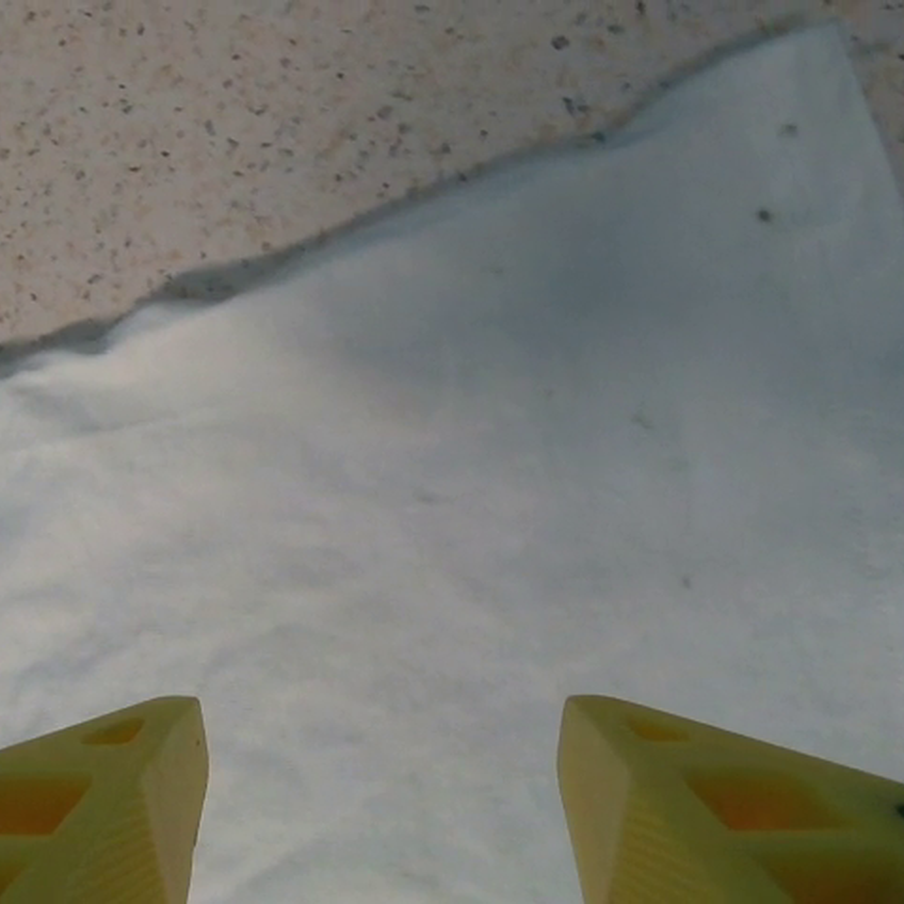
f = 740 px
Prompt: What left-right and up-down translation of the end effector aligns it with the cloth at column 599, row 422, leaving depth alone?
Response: right by 0.048 m, then up by 0.009 m

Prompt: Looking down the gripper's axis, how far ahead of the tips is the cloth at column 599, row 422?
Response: 0.077 m

